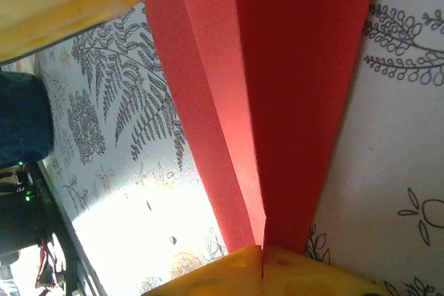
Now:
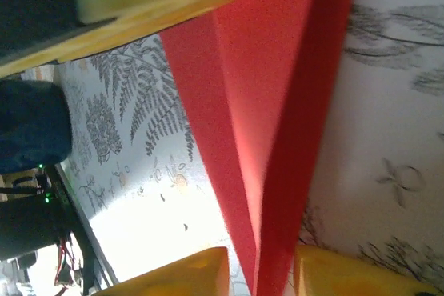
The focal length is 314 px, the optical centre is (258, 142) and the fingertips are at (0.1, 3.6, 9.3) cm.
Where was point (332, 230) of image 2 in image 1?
[340, 260]
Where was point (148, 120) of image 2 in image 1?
[134, 122]
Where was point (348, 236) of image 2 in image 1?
[359, 269]
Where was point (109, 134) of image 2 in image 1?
[92, 133]
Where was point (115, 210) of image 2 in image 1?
[99, 214]
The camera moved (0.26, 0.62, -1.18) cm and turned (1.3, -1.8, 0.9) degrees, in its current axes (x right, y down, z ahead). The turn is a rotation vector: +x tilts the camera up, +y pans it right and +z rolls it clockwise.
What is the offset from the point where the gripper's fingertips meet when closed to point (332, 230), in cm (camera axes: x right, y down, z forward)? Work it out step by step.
Same point in image 1: (340, 260)
Lens distortion: small
With the camera's turn undone = (340, 260) rotated by (-1.3, 1.8, -0.9) degrees = (353, 268)
Parallax in y = 268 - 230 = 38 px
Pixels from centre = 268 - 142 = 126 px
Depth = (focal length * move down - pixels from centre * move ahead) / parallax = (314 * 0.62 - 126 * (-1.18)) / 38 = (194.68 - (-148.68)) / 38 = 343.36 / 38 = 9.0 cm
Right of the camera = (x - centre x) * depth / focal length = (332 - 258) * 9.0 / 314 = 2.1 cm
Down from the camera = (y - centre y) * depth / focal length = (230 - 142) * 9.0 / 314 = 2.5 cm
Offset = (right, down, depth) - fingertips = (2.1, 2.5, 9.0) - (0.1, 3.6, 9.3) = (2.0, -1.1, -0.3) cm
Between the fingers? maybe
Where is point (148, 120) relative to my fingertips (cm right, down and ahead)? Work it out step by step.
Same point in image 1: (134, 122)
Lens distortion: small
With the camera's turn undone = (134, 122) rotated by (-1.3, 1.8, -0.9) degrees = (145, 131)
Parallax in y = 131 - 120 = 11 px
Pixels from centre = 131 - 142 = -11 px
Depth = (focal length * move down - pixels from centre * move ahead) / parallax = (314 * 0.62 - (-11) * (-1.18)) / 11 = (194.68 - 12.98) / 11 = 181.7 / 11 = 16.5 cm
Right of the camera = (x - centre x) * depth / focal length = (148 - 258) * 16.5 / 314 = -5.8 cm
Down from the camera = (y - centre y) * depth / focal length = (120 - 142) * 16.5 / 314 = -1.2 cm
Offset = (right, down, depth) - fingertips = (-5.8, -1.2, 16.5) - (0.1, 3.6, 9.3) = (-5.9, -4.8, 7.2) cm
Between the fingers? no
